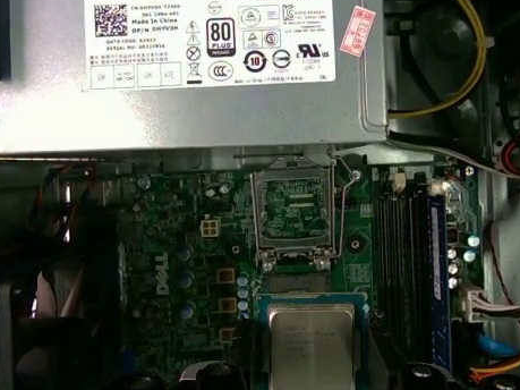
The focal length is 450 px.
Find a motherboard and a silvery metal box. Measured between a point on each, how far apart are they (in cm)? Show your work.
Motherboard: pixel (290, 246), depth ≈ 28.0 cm
Silvery metal box: pixel (39, 110), depth ≈ 13.8 cm
Difference in the image plane ≈ 10.5 cm
Depth difference = 28.0 − 13.8 = 14.2 cm
Total distance = √(difference in the image plane² + depth difference²) = √(10.5² + 14.2²) = 17.7 cm
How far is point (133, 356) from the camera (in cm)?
27.8
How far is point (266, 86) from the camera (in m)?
0.140
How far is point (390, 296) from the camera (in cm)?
27.9
